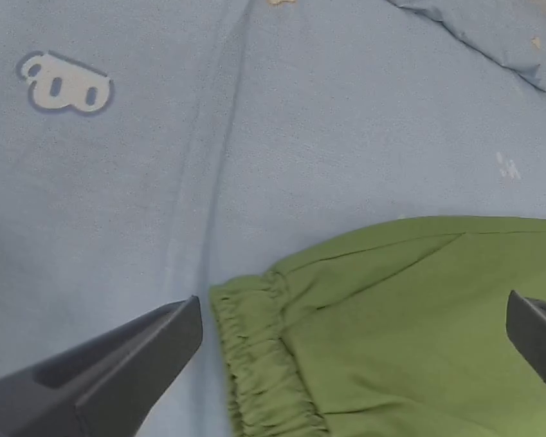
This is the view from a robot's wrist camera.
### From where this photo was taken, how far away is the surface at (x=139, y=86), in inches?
Depth: 6.7 inches.

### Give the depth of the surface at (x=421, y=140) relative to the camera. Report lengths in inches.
10.0 inches.

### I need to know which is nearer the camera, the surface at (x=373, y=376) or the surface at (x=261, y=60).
The surface at (x=373, y=376) is the nearer one.

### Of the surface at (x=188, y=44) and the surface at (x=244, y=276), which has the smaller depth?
I'd say the surface at (x=244, y=276).

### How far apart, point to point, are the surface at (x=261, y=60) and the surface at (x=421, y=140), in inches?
About 5.8 inches, straight-line.

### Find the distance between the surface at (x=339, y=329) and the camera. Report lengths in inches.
6.1 inches.

